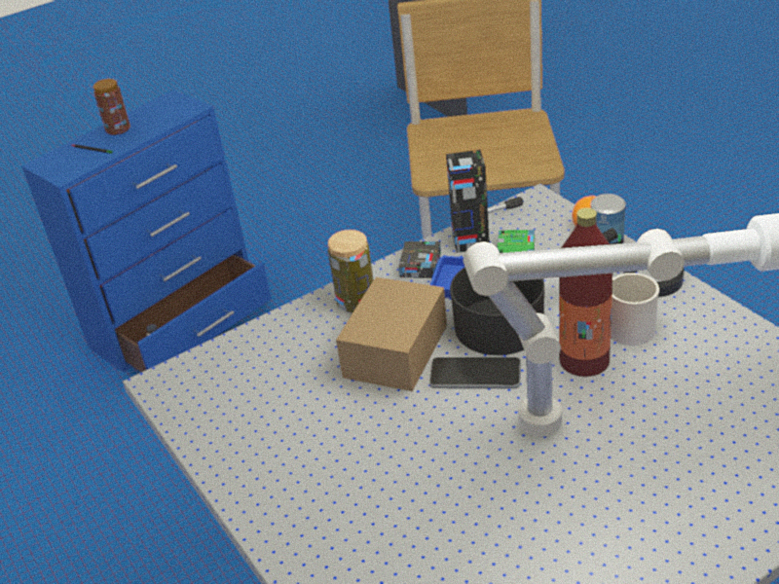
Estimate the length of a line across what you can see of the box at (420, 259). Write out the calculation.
Actual size ≈ 7.6 cm
Opposite edges: (400, 259), (438, 259)
Size in pixels = 438 - 400 = 38 px
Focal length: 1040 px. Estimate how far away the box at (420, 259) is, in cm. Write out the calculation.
Distance from the camera = focal length * actual size / size in pixels = 1040 * 7.6 / 38 = 208.0 cm
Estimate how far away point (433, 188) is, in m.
2.975
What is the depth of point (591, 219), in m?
1.636
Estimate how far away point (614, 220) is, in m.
1.987
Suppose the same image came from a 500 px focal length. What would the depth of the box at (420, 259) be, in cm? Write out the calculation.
Distance from the camera = focal length * actual size / size in pixels = 500 * 7.6 / 38 = 100.0 cm
